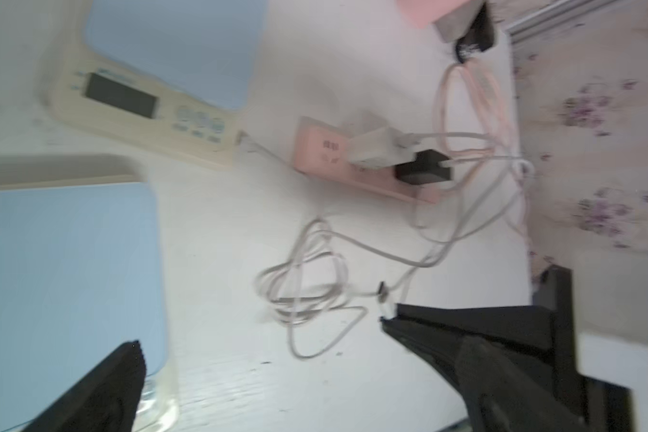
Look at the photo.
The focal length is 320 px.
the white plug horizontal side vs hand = right
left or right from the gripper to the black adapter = right
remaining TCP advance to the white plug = 232mm
